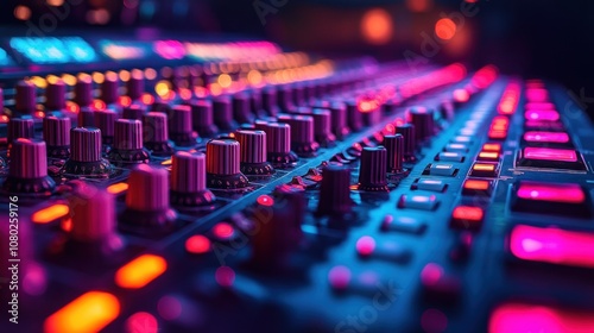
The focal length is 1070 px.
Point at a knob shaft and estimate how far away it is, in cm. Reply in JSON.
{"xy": [373, 169], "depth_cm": 30.9}
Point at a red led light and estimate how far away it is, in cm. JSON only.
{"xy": [551, 192], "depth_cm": 30.3}
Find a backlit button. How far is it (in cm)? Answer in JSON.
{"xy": [551, 199], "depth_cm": 29.2}
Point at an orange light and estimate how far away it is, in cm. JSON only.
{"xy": [140, 271], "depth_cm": 23.6}
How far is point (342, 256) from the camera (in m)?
0.248
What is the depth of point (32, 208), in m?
0.268
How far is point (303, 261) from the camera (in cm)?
24.5
